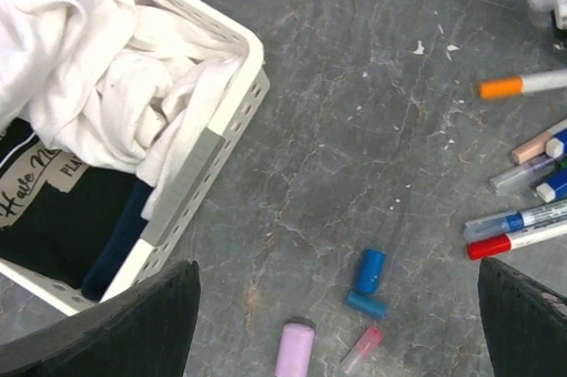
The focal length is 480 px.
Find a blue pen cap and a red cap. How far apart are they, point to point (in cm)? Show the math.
Blue pen cap: at (372, 260), depth ≈ 35.6 cm
Red cap: at (496, 245), depth ≈ 35.2 cm
Offset across the image ≈ 9.2 cm
Depth offset = 35.6 - 35.2 = 0.4 cm
Distance = √(offset across the image² + depth offset²) = √(9.2² + 0.4²) = 9.2 cm
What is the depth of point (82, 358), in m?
0.082
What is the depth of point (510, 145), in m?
0.363
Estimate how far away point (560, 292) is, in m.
0.358
